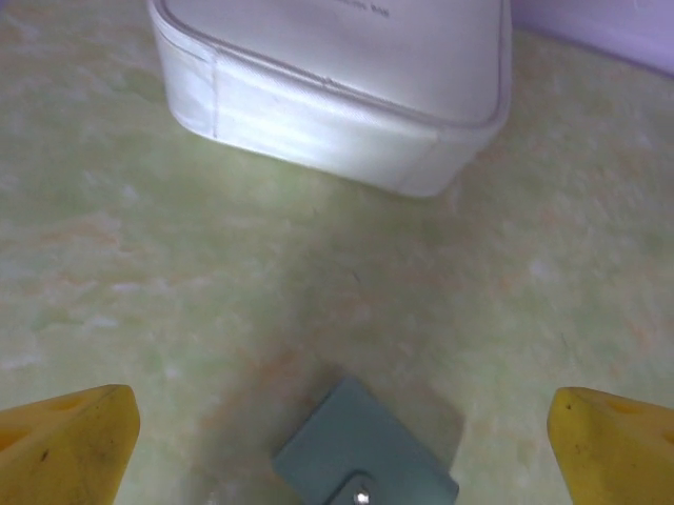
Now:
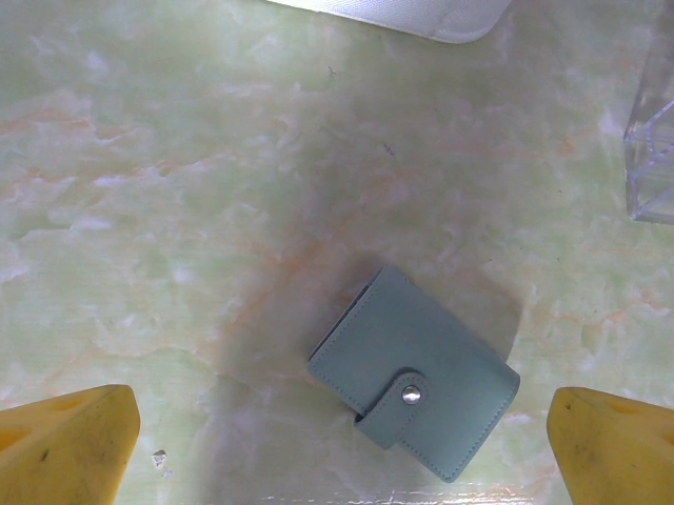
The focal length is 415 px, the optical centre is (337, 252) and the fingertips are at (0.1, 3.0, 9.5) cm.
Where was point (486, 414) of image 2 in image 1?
out of view
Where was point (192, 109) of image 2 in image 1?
[200, 234]
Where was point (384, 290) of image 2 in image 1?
[345, 398]
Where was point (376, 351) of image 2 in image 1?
[333, 453]
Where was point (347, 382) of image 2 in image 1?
[305, 481]
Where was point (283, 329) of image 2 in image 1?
[254, 427]
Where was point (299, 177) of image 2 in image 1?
[281, 295]
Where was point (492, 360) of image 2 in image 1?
[436, 469]
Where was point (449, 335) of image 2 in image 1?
[397, 442]
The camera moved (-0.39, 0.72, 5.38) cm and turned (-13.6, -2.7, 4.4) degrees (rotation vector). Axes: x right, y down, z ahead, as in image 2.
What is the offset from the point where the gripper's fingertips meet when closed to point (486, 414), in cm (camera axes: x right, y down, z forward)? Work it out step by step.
Match in image 1: out of view, so can't triangulate
Depth ~ 23.0 cm
Right of the camera = (x - centre x) * depth / focal length = (486 - 337) * 23.0 / 415 = 8.3 cm
Down from the camera = (y - centre y) * depth / focal length = (414 - 252) * 23.0 / 415 = 9.0 cm
From the fingertips = (right, down, depth) - fingertips = (8.3, 9.0, 23.0) - (0.1, 3.0, 9.5) = (8.2, 6.0, 13.5) cm
If I closed now, would that point be between the fingertips? no
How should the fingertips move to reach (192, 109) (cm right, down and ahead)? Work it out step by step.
Match in image 1: (200, 234)
Lens distortion: small
Corrected for the turn = (200, 234) rotated by (13.6, 2.7, -4.4) degrees = (212, 144)
Disparity in y = 144 - 109 = 35 px
Pixels from centre = 144 - 252 = -108 px
Depth = (focal length * move down - pixels from centre * move ahead) / disparity = (415 * 0.72 - (-108) * 5.38) / 35 = (298.8 - (-581.04)) / 35 = 879.84 / 35 = 25.1 cm
Right of the camera = (x - centre x) * depth / focal length = (192 - 337) * 25.1 / 415 = -8.8 cm
Down from the camera = (y - centre y) * depth / focal length = (109 - 252) * 25.1 / 415 = -8.6 cm
From the fingertips = (right, down, depth) - fingertips = (-8.8, -8.6, 25.1) - (0.1, 3.0, 9.5) = (-8.9, -11.6, 15.6) cm
If I closed now, would that point be between the fingertips? no
